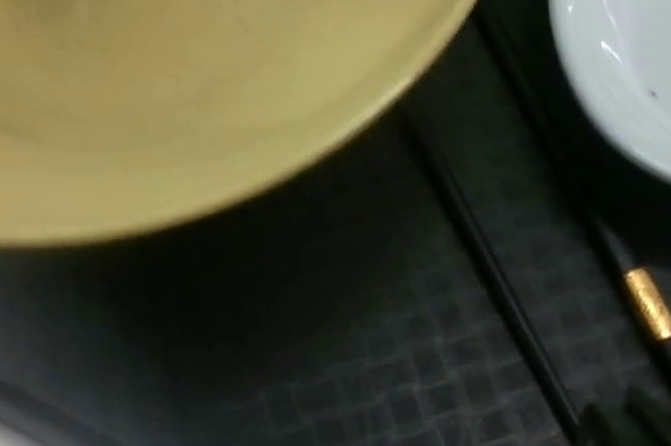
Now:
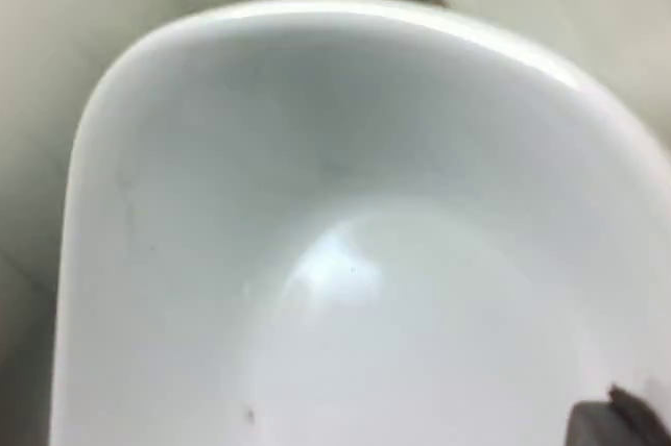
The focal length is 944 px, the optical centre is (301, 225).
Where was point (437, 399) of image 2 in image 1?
out of view
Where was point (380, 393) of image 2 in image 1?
out of view
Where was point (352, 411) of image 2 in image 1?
out of view
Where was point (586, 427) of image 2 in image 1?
on the gripper
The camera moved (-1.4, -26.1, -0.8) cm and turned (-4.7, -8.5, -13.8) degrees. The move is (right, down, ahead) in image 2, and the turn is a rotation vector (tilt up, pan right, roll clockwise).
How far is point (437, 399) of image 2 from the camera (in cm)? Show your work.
In image 1: out of view, so can't triangulate
Depth by eye ≈ 16.6 cm
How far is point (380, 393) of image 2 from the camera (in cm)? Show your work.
In image 1: out of view, so can't triangulate
Depth by eye ≈ 17.0 cm
